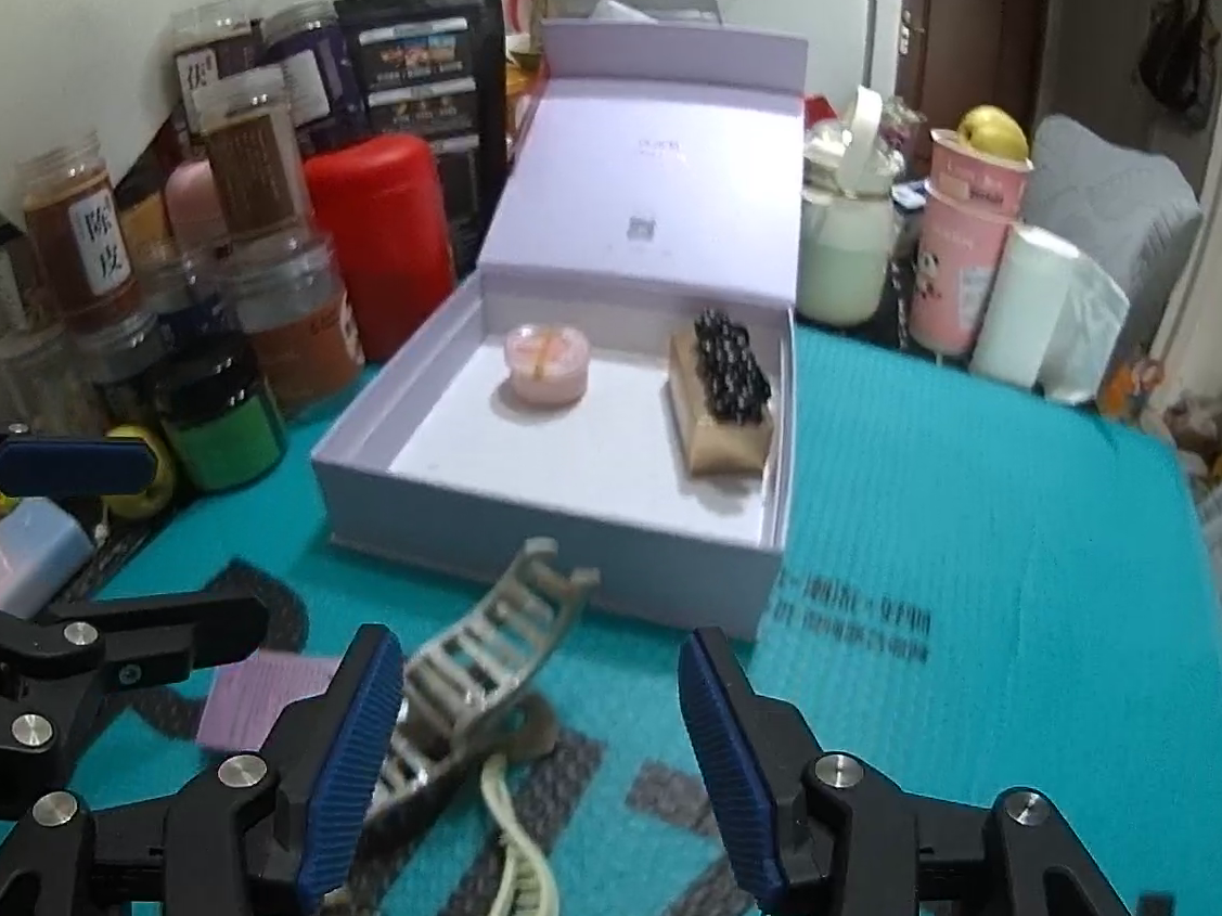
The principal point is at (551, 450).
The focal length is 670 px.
Q1. position of the red canister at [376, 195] wrt camera, x right, y down, z forward, units cm?
A1. (-10.7, -17.5, 40.3)

Q2. camera frame is x right, y down, z forward. where is the purple card, in cm?
A2. (-12.3, 9.8, 25.3)

Q3. What is the 3D position of the small pink round jar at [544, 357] relative to the camera, given as x, y, z in cm with axes x right, y down, z forward?
A3. (0.3, -6.5, 40.6)

